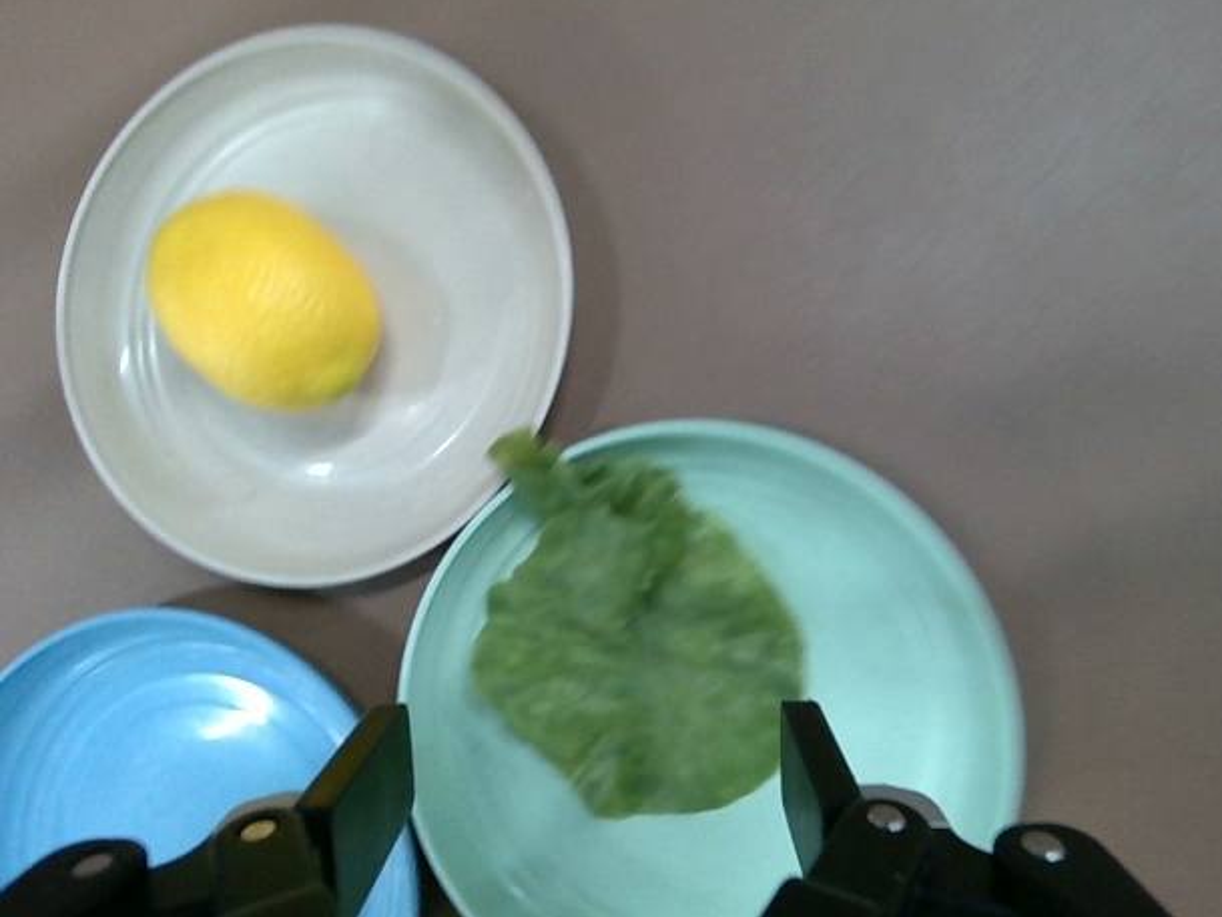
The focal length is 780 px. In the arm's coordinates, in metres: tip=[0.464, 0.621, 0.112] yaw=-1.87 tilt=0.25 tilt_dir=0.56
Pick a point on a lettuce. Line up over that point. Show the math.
Lettuce: pixel (639, 647)
Where the gripper would land: (664, 635)
Offset right in the picture: about -0.008 m
Offset up in the picture: about -0.005 m
Picture right, in the arm's axes = (cos(yaw), sin(yaw)) = (cos(-1.87), sin(-1.87)) = (-0.295, -0.956)
Picture up, in the arm's axes = (-sin(yaw), cos(yaw)) = (0.956, -0.295)
Move = offset right * picture right + offset up * picture up = -0.008 * (-0.295, -0.956) + (-0.005) * (0.956, -0.295) = (-0.002, 0.009) m
Goal = tip + move = (0.464, 0.621) + (-0.002, 0.009) = (0.462, 0.630) m
Length of the move = sqrt((-0.002)^2 + 0.009^2) = 0.009 m
Lined up before the move (within 0.02 m)? 0.009 < 0.02, so yes
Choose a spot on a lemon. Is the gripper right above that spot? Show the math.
Lemon: pixel (261, 297)
Where the gripper would land: (664, 635)
Offset right in the picture: about -0.113 m
Offset up in the picture: about 0.106 m
Picture right, in the arm's axes = (cos(yaw), sin(yaw)) = (cos(-1.87), sin(-1.87)) = (-0.295, -0.956)
Picture up, in the arm's axes = (-sin(yaw), cos(yaw)) = (0.956, -0.295)
Move = offset right * picture right + offset up * picture up = -0.113 * (-0.295, -0.956) + 0.106 * (0.956, -0.295) = (0.135, 0.077) m
Goal = tip + move = (0.464, 0.621) + (0.135, 0.077) = (0.599, 0.698) m
Length of the move = sqrt(0.135^2 + 0.077^2) = 0.155 m
Lined up (within 0.02 m)? 0.155 >= 0.02, so no
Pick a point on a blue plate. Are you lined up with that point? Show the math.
Blue plate: pixel (149, 719)
Where the gripper would land: (664, 635)
Offset right in the picture: about -0.199 m
Offset up in the picture: about -0.038 m
Picture right, in the arm's axes = (cos(yaw), sin(yaw)) = (cos(-1.87), sin(-1.87)) = (-0.295, -0.956)
Picture up, in the arm's axes = (-sin(yaw), cos(yaw)) = (0.956, -0.295)
Move = offset right * picture right + offset up * picture up = -0.199 * (-0.295, -0.956) + (-0.038) * (0.956, -0.295) = (0.022, 0.201) m
Goal = tip + move = (0.464, 0.621) + (0.022, 0.201) = (0.486, 0.822) m
Length of the move = sqrt(0.022^2 + 0.201^2) = 0.202 m
Lined up (within 0.02 m)? 0.202 >= 0.02, so no
